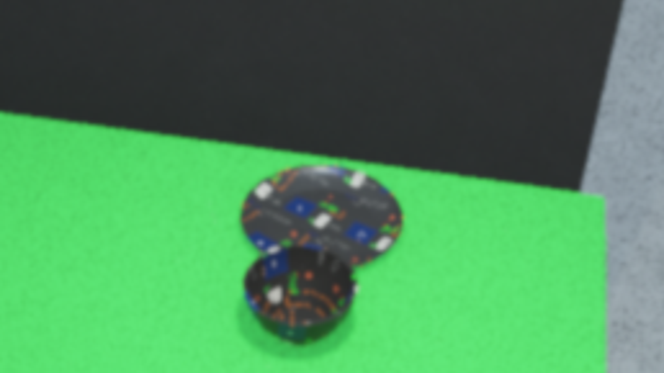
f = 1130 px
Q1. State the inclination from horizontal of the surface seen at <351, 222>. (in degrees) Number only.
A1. 0

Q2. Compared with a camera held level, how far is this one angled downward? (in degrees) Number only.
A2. 39

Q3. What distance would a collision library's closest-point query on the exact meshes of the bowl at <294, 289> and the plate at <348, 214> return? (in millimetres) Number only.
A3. 20

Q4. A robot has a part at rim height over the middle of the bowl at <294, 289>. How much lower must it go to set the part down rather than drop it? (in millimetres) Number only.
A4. 47

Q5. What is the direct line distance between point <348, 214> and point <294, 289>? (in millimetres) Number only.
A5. 124

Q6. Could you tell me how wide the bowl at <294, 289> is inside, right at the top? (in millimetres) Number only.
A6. 87

